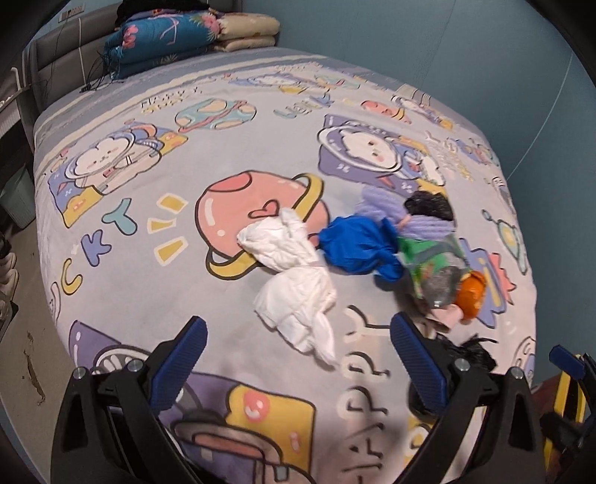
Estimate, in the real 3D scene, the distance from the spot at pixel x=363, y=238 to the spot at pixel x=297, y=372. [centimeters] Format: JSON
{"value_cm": 13}

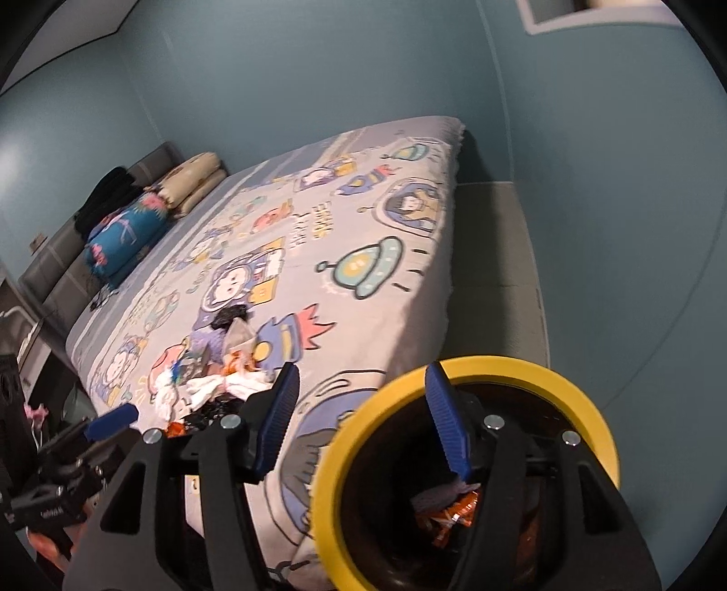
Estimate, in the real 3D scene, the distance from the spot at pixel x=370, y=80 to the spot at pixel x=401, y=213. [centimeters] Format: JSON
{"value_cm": 120}

